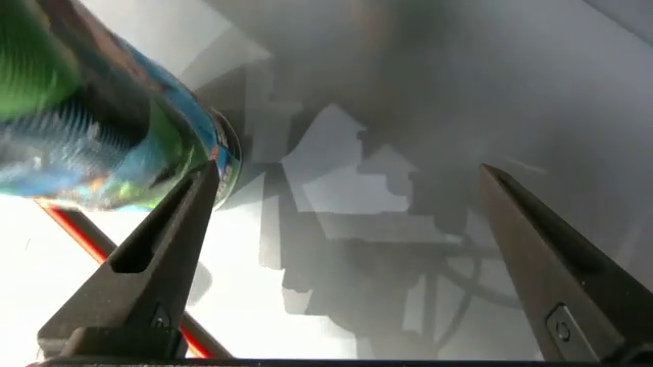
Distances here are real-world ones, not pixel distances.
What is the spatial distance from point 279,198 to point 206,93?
8.4cm

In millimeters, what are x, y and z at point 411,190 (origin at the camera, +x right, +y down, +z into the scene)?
(54, 5, 213)

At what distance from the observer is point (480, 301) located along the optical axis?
7.97 inches

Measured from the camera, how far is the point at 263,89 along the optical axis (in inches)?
8.74

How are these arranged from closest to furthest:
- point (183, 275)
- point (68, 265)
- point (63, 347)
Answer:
point (63, 347) → point (183, 275) → point (68, 265)

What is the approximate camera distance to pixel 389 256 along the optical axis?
20.5 cm

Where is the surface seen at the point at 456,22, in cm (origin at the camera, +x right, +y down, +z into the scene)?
(9.1, -11.1, 23.2)

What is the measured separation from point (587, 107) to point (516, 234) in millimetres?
185

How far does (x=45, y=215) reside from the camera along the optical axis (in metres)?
0.203

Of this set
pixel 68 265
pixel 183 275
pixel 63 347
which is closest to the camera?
pixel 63 347

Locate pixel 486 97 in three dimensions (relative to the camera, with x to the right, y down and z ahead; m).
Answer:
(0.108, -0.057, 0.225)

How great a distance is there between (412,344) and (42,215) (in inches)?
9.34

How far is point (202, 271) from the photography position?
0.651 ft

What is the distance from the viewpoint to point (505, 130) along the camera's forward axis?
22.2 centimetres

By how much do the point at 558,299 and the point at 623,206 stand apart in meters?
0.188

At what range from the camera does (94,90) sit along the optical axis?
0.081 meters

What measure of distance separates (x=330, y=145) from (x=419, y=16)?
4.44 inches

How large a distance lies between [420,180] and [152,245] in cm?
16.7

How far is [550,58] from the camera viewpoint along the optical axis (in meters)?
0.227

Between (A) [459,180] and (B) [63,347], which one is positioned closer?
(B) [63,347]

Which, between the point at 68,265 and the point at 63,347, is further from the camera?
the point at 68,265

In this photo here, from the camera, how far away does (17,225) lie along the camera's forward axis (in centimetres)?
20.2
